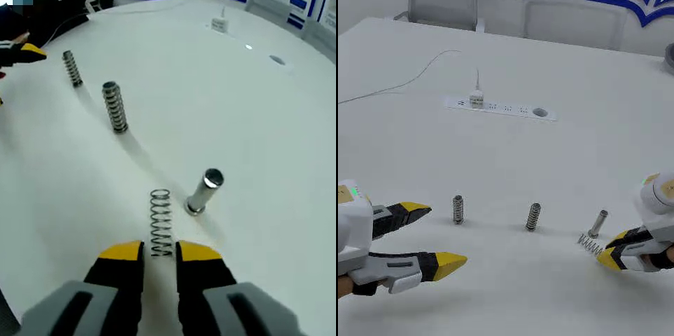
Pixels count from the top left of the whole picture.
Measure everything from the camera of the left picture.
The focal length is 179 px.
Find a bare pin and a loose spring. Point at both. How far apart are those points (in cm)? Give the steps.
Bare pin: at (202, 192), depth ≈ 9.8 cm
Loose spring: at (159, 221), depth ≈ 13.3 cm
Gap across the image ≈ 3.9 cm
Depth gap = 13.3 - 9.8 = 3.5 cm
Total distance = √(gap across the image² + depth gap²) = √(3.9² + 3.5²) = 5.2 cm
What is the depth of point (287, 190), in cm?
14.4
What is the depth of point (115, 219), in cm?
13.4
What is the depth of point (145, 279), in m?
0.11
